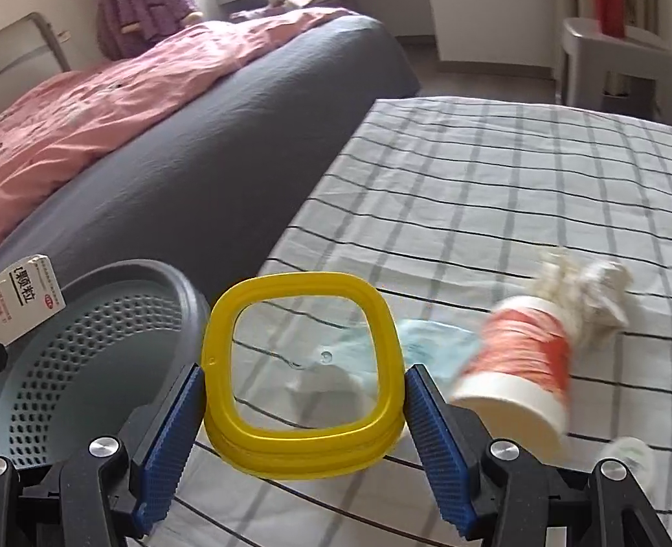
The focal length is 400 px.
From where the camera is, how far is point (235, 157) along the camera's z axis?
602 millimetres

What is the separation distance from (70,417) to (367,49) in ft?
3.259

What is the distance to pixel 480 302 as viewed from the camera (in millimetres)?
266

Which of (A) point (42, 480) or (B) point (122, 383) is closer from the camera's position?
(A) point (42, 480)

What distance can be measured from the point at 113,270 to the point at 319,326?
23.4 cm

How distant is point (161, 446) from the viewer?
0.240 feet

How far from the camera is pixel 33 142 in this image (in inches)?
22.23

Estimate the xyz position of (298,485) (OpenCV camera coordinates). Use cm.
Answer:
(-2.0, 12.0, 20.2)

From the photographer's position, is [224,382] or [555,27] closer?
[224,382]

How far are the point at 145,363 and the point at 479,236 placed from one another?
15.35 inches

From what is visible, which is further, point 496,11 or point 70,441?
point 496,11

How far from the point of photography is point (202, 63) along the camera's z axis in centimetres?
67.9

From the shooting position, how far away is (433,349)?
19.1cm

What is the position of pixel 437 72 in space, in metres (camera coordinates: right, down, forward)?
(0.518, -0.984, 1.742)

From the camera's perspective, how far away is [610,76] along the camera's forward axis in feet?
2.212

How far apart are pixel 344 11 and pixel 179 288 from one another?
1.082 metres

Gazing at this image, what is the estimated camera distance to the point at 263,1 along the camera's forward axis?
203.8 centimetres

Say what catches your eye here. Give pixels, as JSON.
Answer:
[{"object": "yellow lid", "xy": [300, 374]}]
